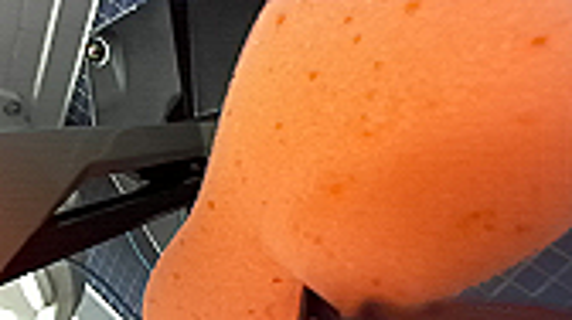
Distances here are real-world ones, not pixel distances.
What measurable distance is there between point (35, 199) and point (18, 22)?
1089mm

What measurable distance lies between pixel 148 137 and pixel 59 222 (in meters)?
0.08

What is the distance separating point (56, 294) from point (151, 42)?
497 mm

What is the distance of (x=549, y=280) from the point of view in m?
0.52

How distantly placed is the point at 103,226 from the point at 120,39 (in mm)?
483

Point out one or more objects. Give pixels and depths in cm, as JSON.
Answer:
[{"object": "dark blue floor tiles", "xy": [529, 274], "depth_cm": 52.7}]

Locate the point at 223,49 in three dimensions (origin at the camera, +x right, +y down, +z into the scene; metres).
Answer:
(-0.093, -0.192, 0.504)

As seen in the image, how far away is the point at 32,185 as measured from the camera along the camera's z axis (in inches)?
6.33

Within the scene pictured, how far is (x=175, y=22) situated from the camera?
0.51m

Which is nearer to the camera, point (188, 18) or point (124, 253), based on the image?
point (188, 18)

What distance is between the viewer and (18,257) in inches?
5.94

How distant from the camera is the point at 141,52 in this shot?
0.54m

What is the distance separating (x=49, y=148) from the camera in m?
0.17

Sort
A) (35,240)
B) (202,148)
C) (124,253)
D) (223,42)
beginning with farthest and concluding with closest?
1. (124,253)
2. (223,42)
3. (202,148)
4. (35,240)

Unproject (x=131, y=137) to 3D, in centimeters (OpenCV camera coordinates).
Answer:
(-10.8, -1.8, 21.7)

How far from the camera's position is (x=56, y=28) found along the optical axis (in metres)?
0.97

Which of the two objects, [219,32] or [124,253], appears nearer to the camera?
[219,32]

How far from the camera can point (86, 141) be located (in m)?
0.19
